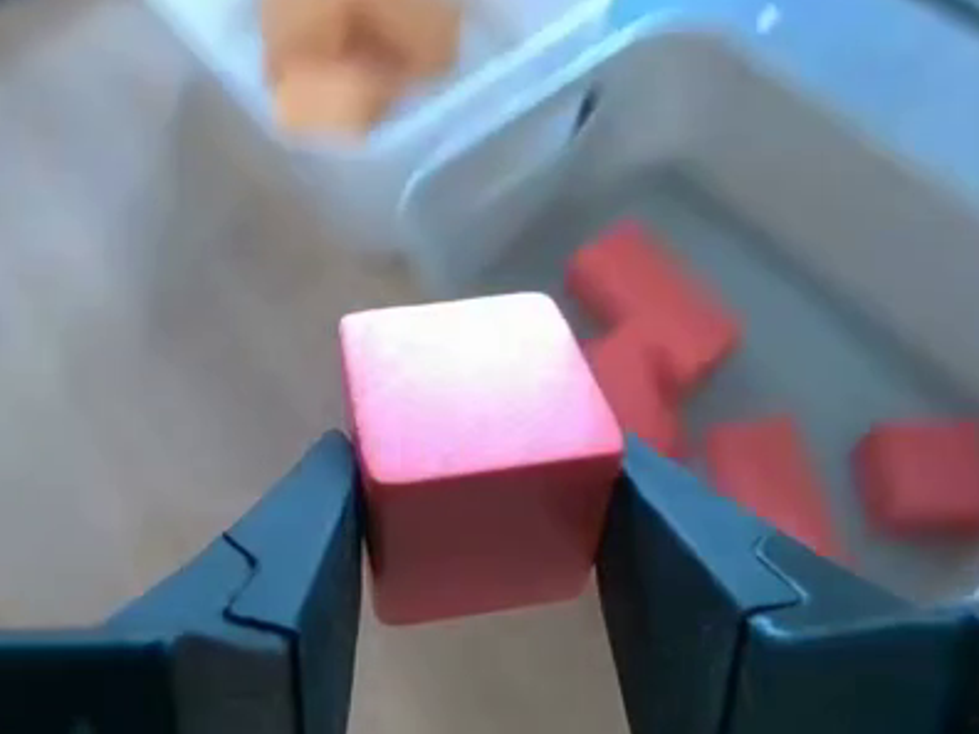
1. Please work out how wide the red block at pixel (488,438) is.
3.0 cm.
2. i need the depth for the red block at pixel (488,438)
9.3 cm.
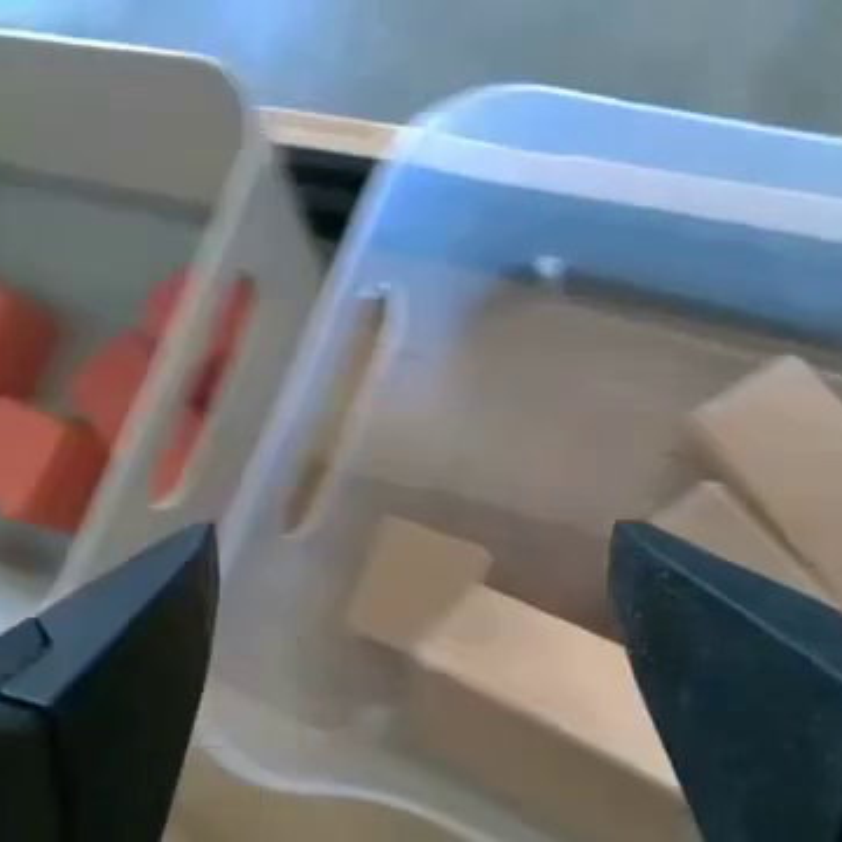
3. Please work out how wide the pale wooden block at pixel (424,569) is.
2.7 cm.
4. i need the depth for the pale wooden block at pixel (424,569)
21.7 cm.
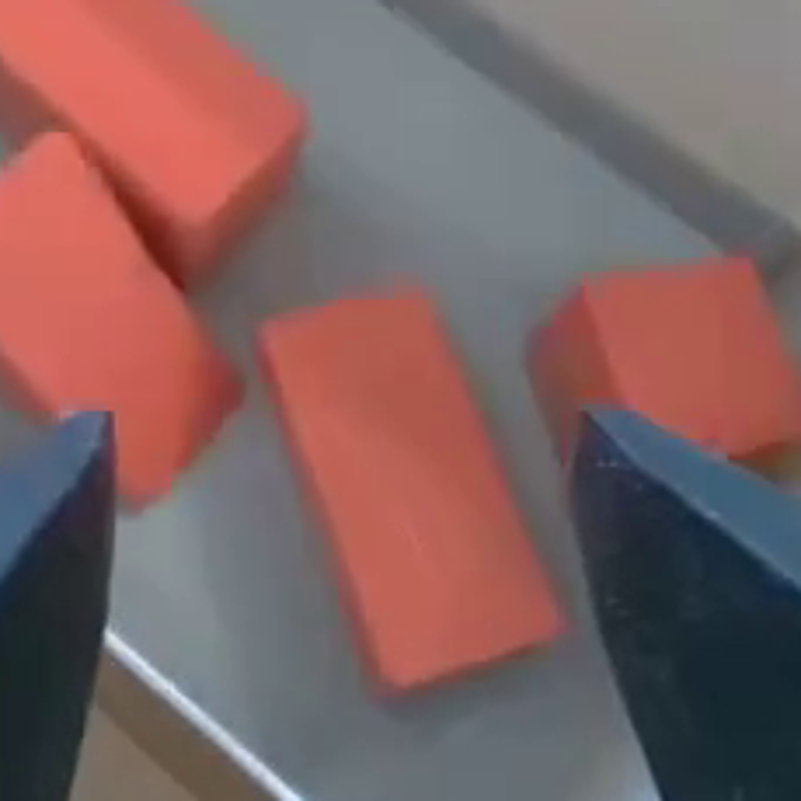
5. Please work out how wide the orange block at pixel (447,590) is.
3.0 cm.
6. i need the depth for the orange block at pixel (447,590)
16.9 cm.
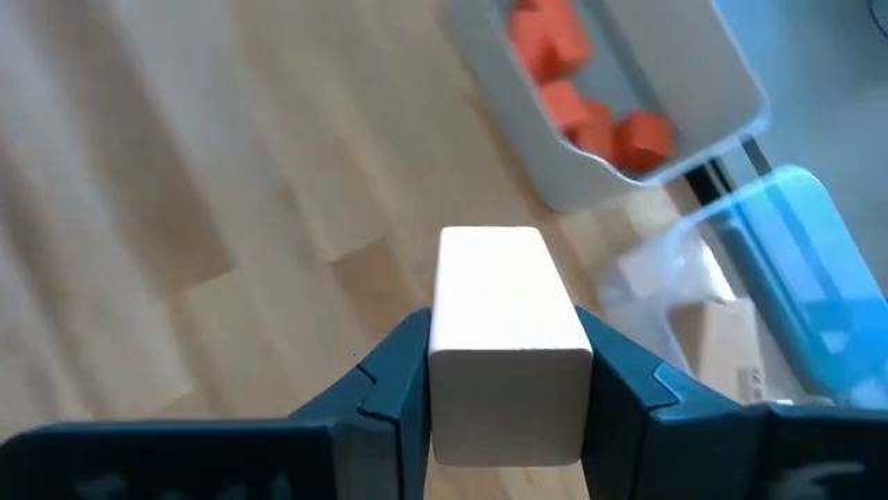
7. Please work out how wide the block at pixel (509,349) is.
2.9 cm.
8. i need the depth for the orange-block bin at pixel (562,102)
29.8 cm.
